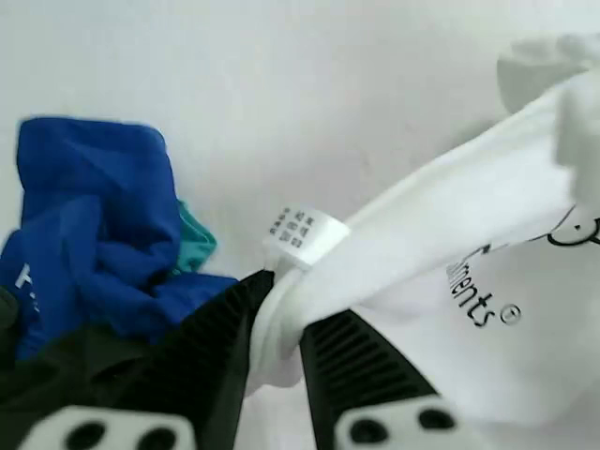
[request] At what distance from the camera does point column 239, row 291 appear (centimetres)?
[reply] 9.2 cm
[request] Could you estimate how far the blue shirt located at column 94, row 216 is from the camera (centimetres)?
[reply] 27.1 cm
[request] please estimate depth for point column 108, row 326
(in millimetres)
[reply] 250 mm
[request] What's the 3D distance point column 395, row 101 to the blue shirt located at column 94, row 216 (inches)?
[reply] 8.3 in
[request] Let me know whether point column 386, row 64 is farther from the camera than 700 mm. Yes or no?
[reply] no
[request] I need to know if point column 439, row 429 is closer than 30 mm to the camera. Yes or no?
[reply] no
